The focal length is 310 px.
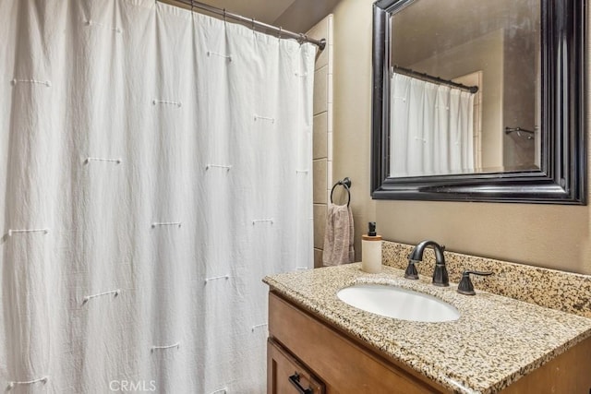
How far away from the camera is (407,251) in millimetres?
1169

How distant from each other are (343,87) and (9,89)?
51.3 inches

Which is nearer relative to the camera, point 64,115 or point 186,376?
point 64,115

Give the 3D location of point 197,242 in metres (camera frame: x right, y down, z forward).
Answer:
(-0.42, 0.19, 1.33)

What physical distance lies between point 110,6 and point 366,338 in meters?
1.41

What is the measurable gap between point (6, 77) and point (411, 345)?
55.3 inches

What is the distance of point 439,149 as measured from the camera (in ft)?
3.66

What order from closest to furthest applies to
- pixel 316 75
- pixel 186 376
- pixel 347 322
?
pixel 347 322
pixel 186 376
pixel 316 75

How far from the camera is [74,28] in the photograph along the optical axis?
111 centimetres

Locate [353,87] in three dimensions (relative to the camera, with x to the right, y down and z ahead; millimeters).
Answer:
(275, -524, 1480)

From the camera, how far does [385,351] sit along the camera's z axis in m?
0.61

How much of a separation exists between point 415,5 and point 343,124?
0.56 m

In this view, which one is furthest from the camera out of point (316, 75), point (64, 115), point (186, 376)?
point (316, 75)

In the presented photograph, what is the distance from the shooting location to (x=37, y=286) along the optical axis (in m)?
1.04

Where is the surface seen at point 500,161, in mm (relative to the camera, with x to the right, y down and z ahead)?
(611, -108, 928)

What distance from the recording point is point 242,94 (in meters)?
1.42

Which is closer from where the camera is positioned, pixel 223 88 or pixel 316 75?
pixel 223 88

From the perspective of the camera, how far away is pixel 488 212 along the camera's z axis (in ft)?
3.10

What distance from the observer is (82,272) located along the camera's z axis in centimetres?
112

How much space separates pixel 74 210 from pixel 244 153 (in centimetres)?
68

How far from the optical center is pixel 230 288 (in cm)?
140

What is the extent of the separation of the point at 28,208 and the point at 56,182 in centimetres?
12

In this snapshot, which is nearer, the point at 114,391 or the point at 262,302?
the point at 114,391
